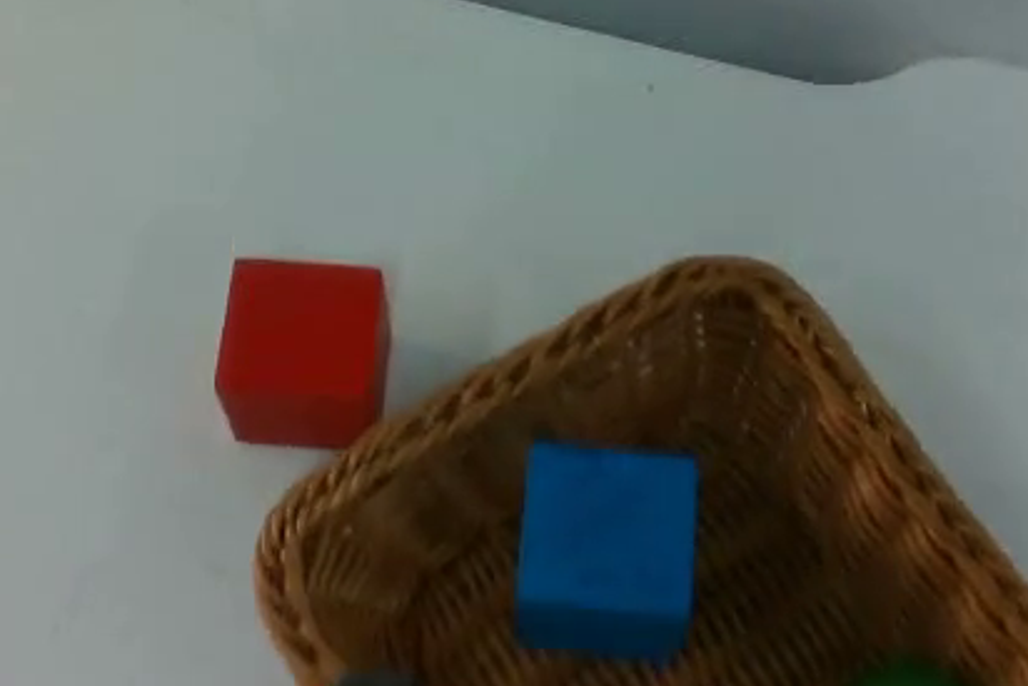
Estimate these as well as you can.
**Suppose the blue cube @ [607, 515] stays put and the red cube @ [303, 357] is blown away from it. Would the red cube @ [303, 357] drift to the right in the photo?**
no

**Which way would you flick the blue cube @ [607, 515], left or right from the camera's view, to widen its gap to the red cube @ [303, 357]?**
right

